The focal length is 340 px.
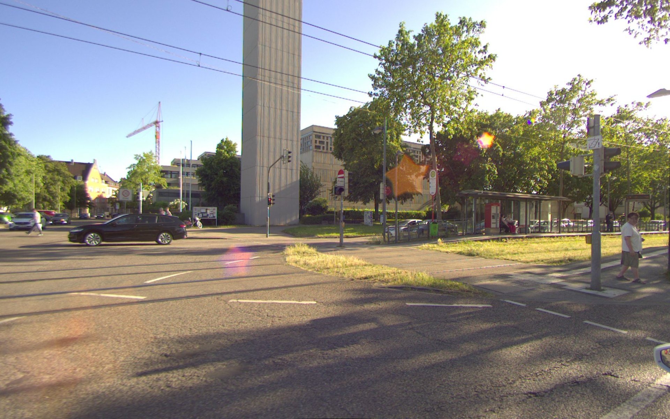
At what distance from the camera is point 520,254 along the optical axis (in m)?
11.4

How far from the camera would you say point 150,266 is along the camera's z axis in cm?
852

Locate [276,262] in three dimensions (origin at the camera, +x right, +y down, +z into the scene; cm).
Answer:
(-169, 133, 952)

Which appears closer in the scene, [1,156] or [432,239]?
[432,239]

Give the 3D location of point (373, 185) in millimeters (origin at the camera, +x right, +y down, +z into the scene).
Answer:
(4748, -3284, 44878)

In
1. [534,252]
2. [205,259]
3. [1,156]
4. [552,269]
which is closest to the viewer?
[552,269]

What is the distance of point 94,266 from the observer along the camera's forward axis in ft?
27.4

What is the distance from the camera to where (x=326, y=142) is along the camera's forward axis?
56.1m

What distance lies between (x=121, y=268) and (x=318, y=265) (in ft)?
15.4

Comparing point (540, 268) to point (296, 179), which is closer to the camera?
point (540, 268)

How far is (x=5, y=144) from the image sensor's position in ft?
109

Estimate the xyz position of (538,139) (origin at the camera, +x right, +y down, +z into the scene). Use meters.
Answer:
(15.62, -5.40, 26.65)

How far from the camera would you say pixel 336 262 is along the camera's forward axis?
9.28 m

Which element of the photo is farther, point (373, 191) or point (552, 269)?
point (373, 191)

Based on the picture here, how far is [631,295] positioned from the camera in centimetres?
638

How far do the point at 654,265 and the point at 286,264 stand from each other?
9.78 m

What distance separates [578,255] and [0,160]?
154 ft

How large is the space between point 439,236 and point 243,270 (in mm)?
12634

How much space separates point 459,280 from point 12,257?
12.2m

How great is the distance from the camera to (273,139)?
36.2 meters

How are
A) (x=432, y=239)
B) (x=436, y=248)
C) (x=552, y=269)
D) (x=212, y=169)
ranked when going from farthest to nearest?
(x=212, y=169), (x=432, y=239), (x=436, y=248), (x=552, y=269)

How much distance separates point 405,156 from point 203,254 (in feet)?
132

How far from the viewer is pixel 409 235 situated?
18.9m
